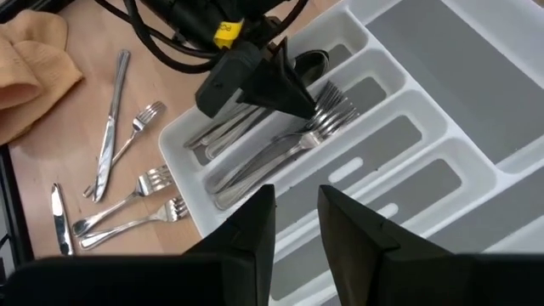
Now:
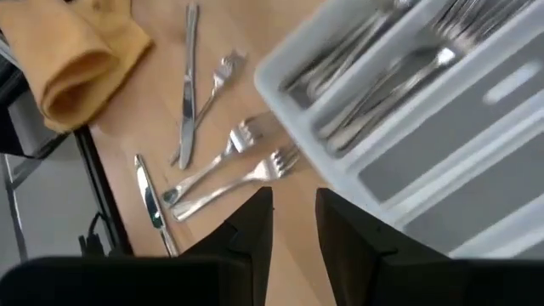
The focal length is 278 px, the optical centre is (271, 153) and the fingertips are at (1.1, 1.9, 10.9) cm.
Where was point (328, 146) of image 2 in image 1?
[216, 199]
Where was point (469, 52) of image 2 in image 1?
[321, 143]
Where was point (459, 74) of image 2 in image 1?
[313, 158]
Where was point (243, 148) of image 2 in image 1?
[149, 192]
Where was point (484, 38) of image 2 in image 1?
[329, 135]
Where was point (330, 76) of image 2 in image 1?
[224, 142]
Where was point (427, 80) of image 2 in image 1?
[292, 158]
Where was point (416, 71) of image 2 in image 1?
[284, 151]
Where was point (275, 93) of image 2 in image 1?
[178, 151]
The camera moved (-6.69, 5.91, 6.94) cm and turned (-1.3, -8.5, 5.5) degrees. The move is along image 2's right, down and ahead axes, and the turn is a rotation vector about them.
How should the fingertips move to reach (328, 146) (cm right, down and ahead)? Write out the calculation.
Same point in image 1: (216, 199)
Lens distortion: small
Without the rotation = (216, 199) rotated by (1.3, 8.5, -5.5) degrees = (262, 195)
Shift in x = 262 - 328 = -66 px
Pixels from centre = 262 - 271 = -9 px
Depth = (focal length * move right - pixels from centre * move ahead) / shift = (278 * (-6.69) - (-9) * 6.94) / (-66) = (-1859.82 - (-62.46)) / (-66) = -1797.36 / (-66) = 27.2 cm
Right of the camera = (x - centre x) * depth / focal length = (328 - 271) * 27.2 / 278 = 5.6 cm
Down from the camera = (y - centre y) * depth / focal length = (146 - 153) * 27.2 / 278 = -0.7 cm
Offset = (right, down, depth) - fingertips = (5.6, -0.7, 27.2) - (1.1, 1.9, 10.9) = (4.5, -2.6, 16.3) cm
Is that point where the fingertips would close? no
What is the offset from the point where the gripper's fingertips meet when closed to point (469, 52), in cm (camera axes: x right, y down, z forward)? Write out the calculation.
Same point in image 1: (321, 143)
Lens distortion: small
Without the rotation = (321, 143) rotated by (1.3, 8.5, -5.5) degrees = (364, 129)
Shift in x = 364 - 469 = -105 px
Pixels from centre = 364 - 271 = 93 px
Depth = (focal length * move right - pixels from centre * move ahead) / shift = (278 * (-6.69) - 93 * 6.94) / (-105) = (-1859.82 - 645.42) / (-105) = -2505.24 / (-105) = 23.9 cm
Right of the camera ≈ 17.3 cm
Down from the camera ≈ -8.8 cm
Offset = (right, down, depth) - fingertips = (17.3, -8.8, 23.9) - (1.1, 1.9, 10.9) = (16.2, -10.7, 13.0) cm
Is that point where the fingertips would close? no
